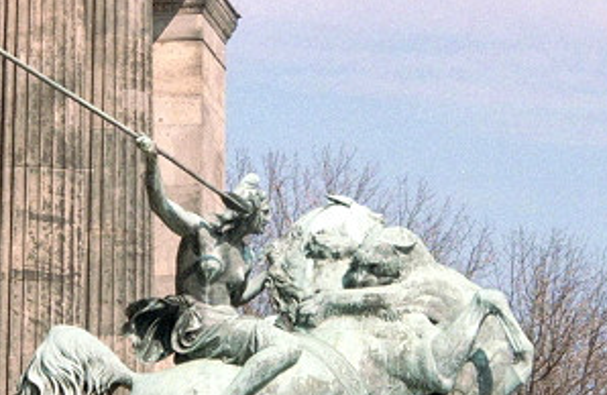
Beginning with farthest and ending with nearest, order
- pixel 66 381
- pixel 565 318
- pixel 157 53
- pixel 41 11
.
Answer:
pixel 565 318
pixel 157 53
pixel 41 11
pixel 66 381

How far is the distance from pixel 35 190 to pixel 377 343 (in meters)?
15.8

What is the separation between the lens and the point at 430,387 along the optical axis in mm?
15168

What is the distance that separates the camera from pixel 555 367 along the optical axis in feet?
171

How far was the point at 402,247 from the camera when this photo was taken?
15355 mm

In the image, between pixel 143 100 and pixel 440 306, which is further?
pixel 143 100

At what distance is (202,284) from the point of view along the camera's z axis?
1639 centimetres

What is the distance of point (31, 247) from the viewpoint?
99.5 feet

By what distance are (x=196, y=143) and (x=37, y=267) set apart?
31.7 ft

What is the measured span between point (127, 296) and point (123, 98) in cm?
278

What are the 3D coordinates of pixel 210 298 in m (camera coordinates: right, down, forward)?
(-0.57, 0.62, 16.39)

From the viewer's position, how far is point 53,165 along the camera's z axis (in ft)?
101

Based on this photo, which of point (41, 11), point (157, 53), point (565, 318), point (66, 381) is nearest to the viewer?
point (66, 381)

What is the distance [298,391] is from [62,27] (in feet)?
55.4

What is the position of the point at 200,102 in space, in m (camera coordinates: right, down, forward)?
(-1.54, -1.42, 39.86)

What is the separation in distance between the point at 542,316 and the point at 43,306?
25217 mm

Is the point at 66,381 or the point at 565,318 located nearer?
the point at 66,381

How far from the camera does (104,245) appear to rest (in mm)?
33879

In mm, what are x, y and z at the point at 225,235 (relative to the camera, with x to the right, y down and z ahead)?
(-495, 238, 16826)

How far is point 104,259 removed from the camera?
33819 millimetres

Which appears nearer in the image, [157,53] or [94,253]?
[94,253]

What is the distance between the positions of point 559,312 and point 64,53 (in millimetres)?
24496

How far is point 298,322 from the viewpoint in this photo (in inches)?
608
